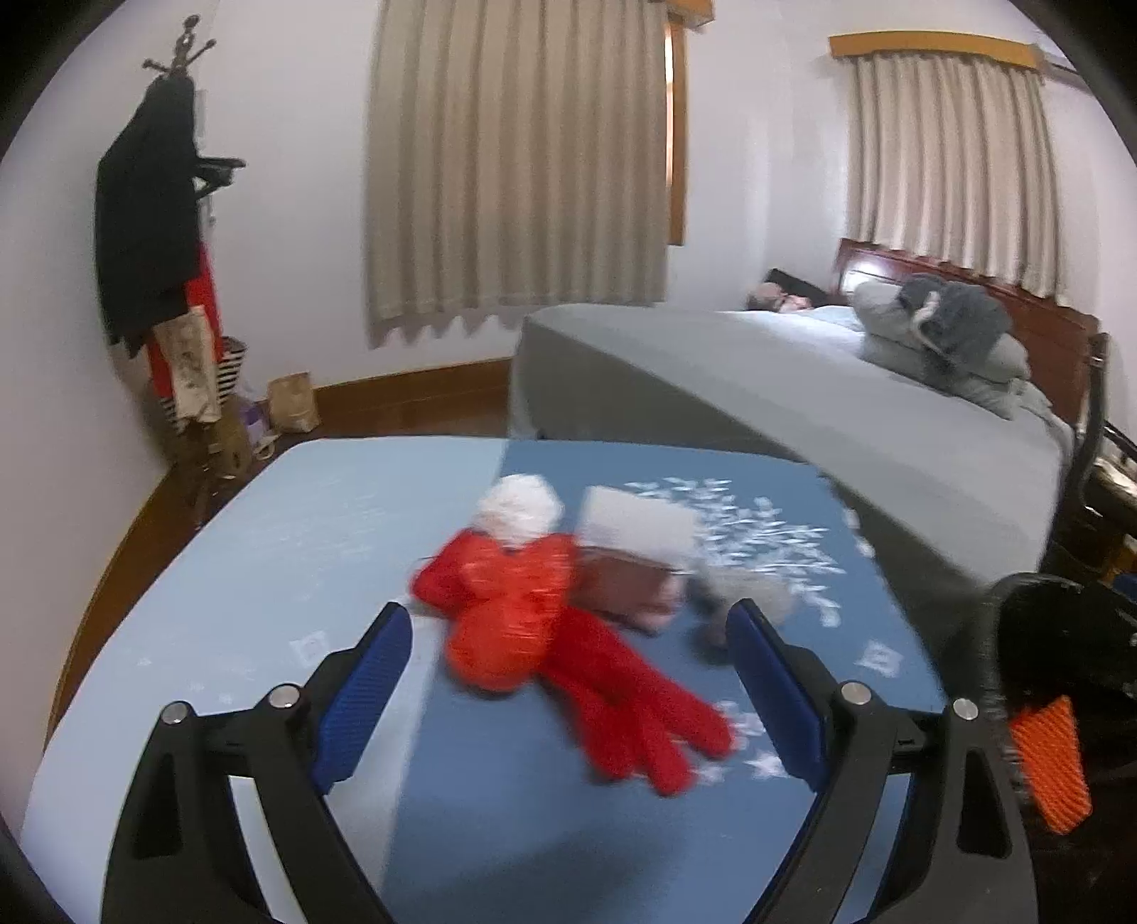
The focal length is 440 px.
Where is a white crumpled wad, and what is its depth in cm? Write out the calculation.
Position in the image: (519, 509)
Opposite edges: (486, 491), (554, 528)
Apparent size = √((554 - 486)² + (528 - 491)²) = 77 px
Actual size ≈ 5.3 cm
Depth = focal length × actual size / apparent size = 440 × 5.3 / 77 = 30.3 cm
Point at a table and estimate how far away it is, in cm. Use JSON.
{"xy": [455, 839], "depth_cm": 13.1}
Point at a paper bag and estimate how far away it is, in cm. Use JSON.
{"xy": [292, 402], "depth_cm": 163.5}
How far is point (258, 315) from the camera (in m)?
1.49
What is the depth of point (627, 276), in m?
2.09
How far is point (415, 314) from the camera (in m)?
1.83
